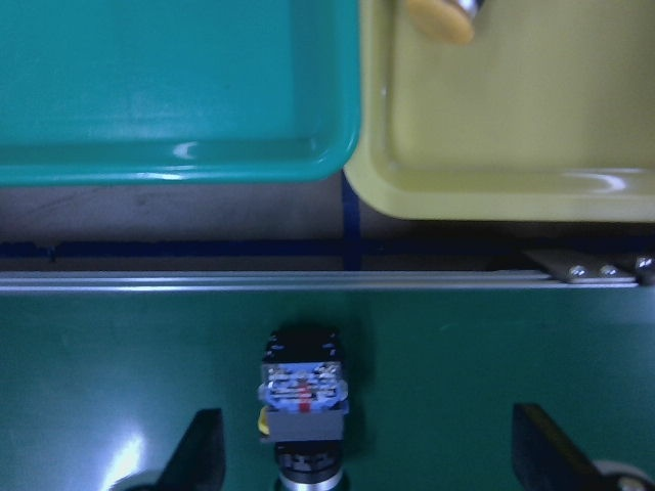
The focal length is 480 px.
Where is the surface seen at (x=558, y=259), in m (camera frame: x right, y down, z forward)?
(0.119, 0.007, 0.247)

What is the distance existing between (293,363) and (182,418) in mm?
75

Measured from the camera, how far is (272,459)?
0.775ft

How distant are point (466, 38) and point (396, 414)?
0.186 metres

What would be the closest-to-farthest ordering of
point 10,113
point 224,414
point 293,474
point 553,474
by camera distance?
point 553,474
point 293,474
point 224,414
point 10,113

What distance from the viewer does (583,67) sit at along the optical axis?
0.254 metres

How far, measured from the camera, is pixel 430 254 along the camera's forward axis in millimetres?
283

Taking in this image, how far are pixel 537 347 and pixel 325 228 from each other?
0.128 m

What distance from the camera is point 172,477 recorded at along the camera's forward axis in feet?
0.363

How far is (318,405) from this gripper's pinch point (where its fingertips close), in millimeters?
44

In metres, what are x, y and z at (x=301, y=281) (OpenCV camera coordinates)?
(-0.013, 0.017, 0.221)

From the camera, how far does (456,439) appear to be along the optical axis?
233mm

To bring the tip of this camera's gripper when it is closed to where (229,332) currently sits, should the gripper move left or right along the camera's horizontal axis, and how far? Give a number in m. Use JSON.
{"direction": "left", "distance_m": 0.058}

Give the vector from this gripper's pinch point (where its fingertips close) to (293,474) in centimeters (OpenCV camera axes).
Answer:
(-2.7, 4.1, 4.5)

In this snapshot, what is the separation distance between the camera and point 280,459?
0.206 metres

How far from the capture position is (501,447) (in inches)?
9.20

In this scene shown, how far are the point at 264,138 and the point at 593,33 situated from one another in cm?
18.2

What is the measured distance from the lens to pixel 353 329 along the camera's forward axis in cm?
21.9

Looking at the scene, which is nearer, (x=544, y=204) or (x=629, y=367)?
(x=629, y=367)

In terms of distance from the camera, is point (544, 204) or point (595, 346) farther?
point (544, 204)

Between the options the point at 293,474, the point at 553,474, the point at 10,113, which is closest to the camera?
the point at 553,474

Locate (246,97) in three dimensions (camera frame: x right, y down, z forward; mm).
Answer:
(-45, -79, 254)

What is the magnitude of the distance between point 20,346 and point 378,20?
23.4 cm

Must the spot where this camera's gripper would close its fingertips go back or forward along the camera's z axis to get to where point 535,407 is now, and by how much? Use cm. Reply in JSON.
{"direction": "back", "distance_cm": 2.2}

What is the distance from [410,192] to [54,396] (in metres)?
0.202

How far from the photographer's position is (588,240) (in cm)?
27.9
